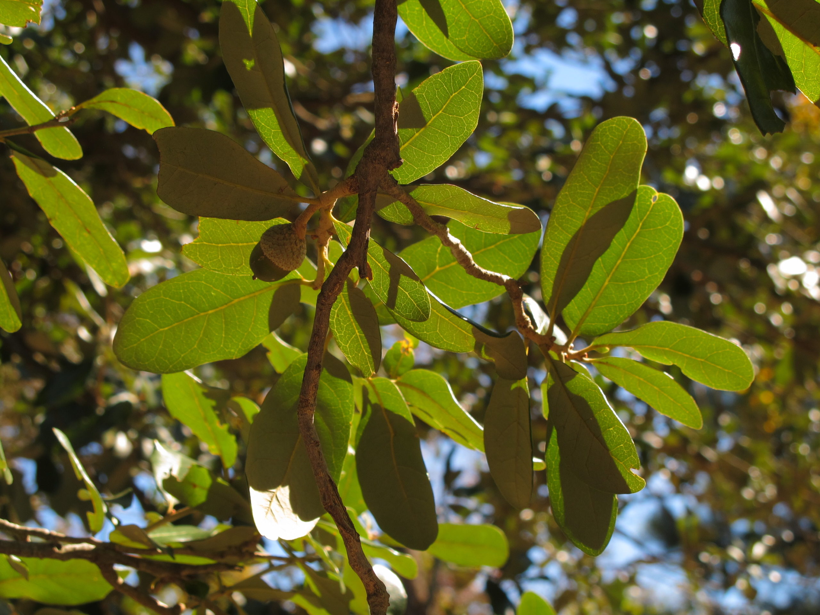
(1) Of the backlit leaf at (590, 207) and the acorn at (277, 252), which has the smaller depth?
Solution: The acorn is nearer the lens.
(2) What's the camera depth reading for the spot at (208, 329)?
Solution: Somewhere near 24.9 cm.
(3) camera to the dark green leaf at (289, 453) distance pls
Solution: Depth: 24.1 cm.
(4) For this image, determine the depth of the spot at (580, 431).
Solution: About 23.8 cm from the camera.
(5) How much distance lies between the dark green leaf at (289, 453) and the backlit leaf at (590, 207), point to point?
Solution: ~10.7 cm
